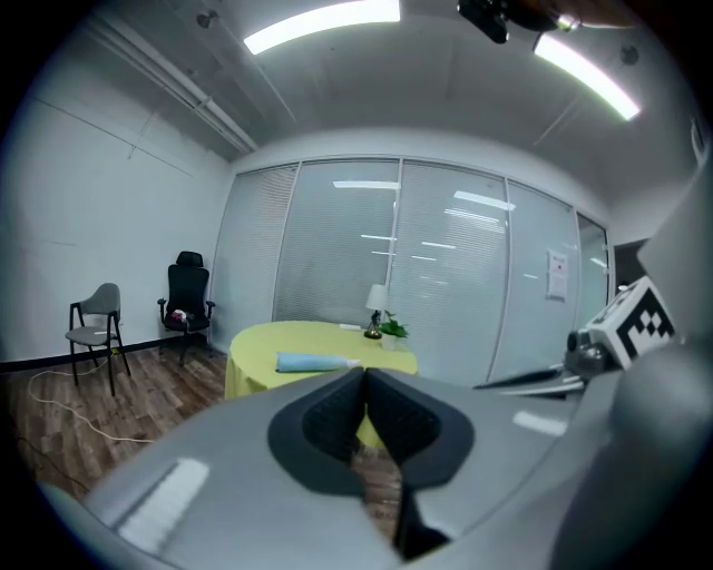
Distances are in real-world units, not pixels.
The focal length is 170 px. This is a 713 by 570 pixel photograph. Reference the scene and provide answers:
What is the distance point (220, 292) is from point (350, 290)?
1.651m

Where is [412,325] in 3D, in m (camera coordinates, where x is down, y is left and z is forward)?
(0.341, -0.444, 1.340)

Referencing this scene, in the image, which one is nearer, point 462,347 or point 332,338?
point 332,338

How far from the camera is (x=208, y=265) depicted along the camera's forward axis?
1747 mm

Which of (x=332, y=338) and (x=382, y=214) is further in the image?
(x=382, y=214)

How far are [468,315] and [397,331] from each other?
79.3cm

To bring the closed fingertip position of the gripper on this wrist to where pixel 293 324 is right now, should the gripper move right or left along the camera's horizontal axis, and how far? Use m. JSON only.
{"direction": "left", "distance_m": 0.486}

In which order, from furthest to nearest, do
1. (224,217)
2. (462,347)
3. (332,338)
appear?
(224,217) > (462,347) > (332,338)

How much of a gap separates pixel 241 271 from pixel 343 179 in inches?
58.03

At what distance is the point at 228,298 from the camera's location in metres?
1.679

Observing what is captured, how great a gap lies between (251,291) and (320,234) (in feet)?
3.169

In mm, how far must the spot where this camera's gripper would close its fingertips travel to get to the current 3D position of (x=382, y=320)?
1298

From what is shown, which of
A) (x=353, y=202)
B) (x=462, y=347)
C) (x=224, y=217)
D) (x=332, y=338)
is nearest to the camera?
(x=332, y=338)

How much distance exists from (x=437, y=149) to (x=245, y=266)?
2.377 m

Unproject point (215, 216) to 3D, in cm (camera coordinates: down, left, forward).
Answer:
(-89.7, 188.5, 171.8)

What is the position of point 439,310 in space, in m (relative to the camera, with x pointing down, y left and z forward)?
(0.211, -0.664, 1.307)

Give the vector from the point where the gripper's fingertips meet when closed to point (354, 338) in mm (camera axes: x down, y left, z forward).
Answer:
(297, 37, 940)

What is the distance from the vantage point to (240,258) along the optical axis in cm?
166.6

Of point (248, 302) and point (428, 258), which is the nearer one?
point (428, 258)

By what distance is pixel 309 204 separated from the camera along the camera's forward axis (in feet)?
5.056

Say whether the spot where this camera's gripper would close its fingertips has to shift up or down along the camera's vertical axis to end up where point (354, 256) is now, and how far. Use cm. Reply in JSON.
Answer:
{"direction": "up", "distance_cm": 29.8}

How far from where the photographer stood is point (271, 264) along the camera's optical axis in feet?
5.195

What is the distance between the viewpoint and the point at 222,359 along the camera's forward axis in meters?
1.527

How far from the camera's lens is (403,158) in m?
1.382

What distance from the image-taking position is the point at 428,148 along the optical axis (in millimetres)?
1358

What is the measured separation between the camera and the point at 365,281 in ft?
4.655

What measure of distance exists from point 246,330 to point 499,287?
6.303ft
